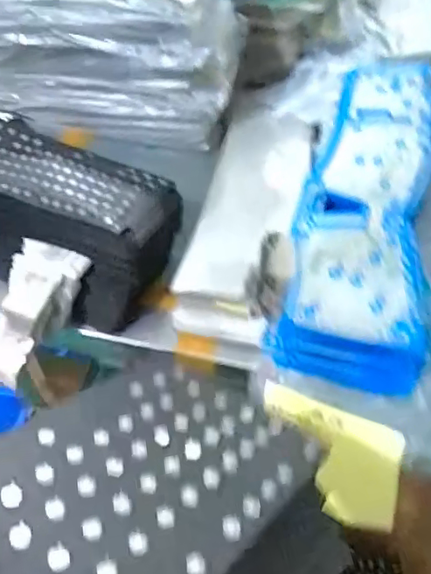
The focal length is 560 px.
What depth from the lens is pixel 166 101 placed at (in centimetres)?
88.7

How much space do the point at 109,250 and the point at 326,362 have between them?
298 mm

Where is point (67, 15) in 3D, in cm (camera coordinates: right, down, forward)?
(-21.5, -39.5, 77.0)

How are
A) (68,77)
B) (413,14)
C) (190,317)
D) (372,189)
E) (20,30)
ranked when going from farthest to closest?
(413,14) > (68,77) > (20,30) > (190,317) > (372,189)

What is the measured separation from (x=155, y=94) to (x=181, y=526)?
74.9cm

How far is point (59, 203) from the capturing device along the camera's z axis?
2.200 feet

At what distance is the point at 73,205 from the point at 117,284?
0.112 meters

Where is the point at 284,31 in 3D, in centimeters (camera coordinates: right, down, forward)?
(12.2, -45.2, 95.2)

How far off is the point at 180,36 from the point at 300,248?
43.7 centimetres

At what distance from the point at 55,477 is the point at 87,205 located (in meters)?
0.448

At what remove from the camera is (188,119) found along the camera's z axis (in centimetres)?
90.4

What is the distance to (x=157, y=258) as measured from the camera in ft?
2.276

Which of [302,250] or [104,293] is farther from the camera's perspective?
[104,293]

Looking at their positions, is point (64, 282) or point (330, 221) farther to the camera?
point (64, 282)

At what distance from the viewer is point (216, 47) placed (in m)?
0.807

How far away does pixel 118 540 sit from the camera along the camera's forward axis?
0.836ft

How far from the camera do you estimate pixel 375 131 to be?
2.225 feet

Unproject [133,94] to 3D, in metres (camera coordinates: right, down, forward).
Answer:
(-0.136, -0.318, 0.889)

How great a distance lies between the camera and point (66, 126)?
0.952 metres

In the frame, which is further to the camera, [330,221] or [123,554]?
[330,221]

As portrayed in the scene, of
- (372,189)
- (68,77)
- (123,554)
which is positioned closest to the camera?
(123,554)

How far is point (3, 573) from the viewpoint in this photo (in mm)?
234

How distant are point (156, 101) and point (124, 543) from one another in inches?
30.11
